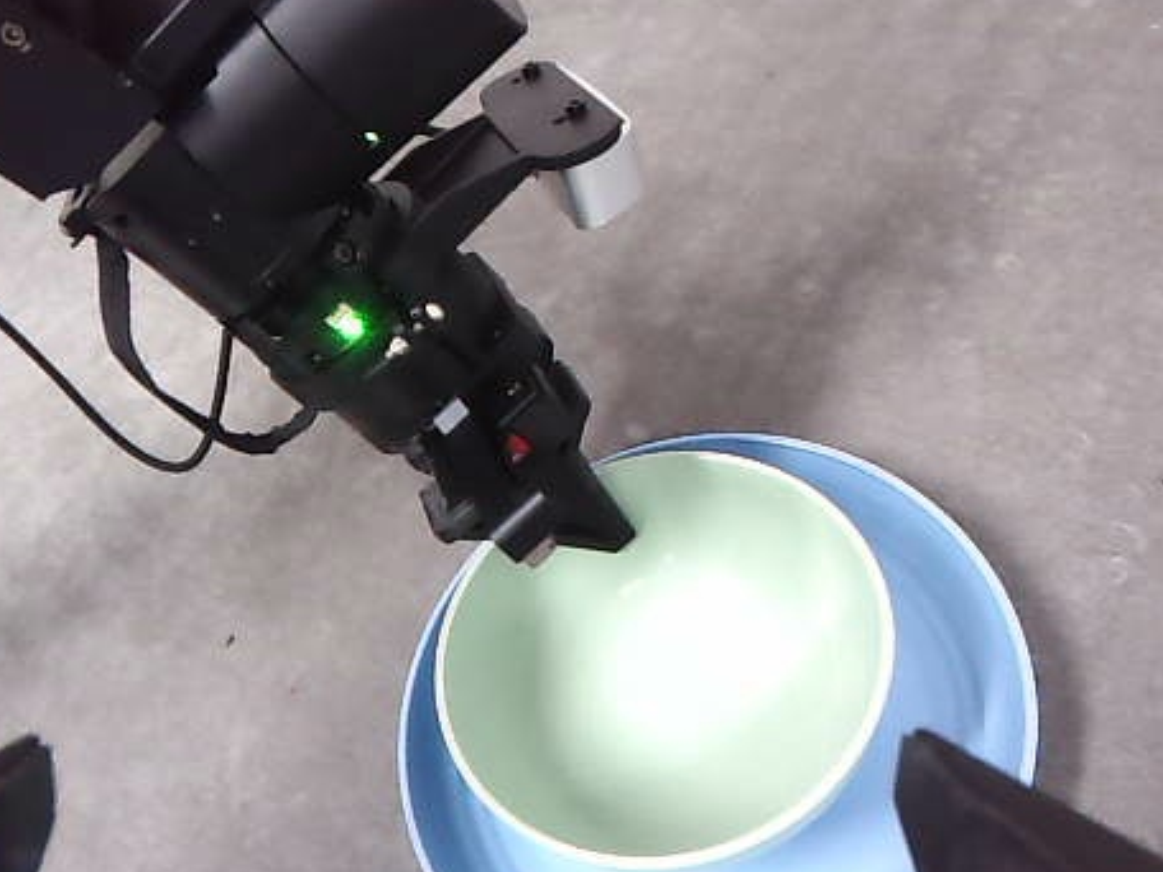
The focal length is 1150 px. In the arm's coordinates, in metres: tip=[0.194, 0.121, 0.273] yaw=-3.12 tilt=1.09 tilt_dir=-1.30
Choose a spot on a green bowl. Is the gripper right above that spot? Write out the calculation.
Green bowl: at (661, 702)
Where the gripper would land: below the picture
Gap right in the picture ≈ -0.036 m
Gap up in the picture ≈ 0.125 m
Picture right, in the arm's axes = (cos(yaw), sin(yaw)) = (cos(-3.12), sin(-3.12)) = (-1.000, -0.022)
Picture up, in the arm's axes = (-sin(yaw), cos(yaw)) = (0.022, -1.000)
Move = gap right × picture right + gap up × picture up = -0.036 × (-1.000, -0.022) + 0.125 × (0.022, -1.000) = (0.039, -0.124) m
Goal = tip + move = (0.194, 0.121) + (0.039, -0.124) = (0.233, -0.003) m
Distance to move = √(0.039² + (-0.124)²) = 0.130 m
Lined up (within 0.02 m)? 0.130 ≥ 0.02, so no
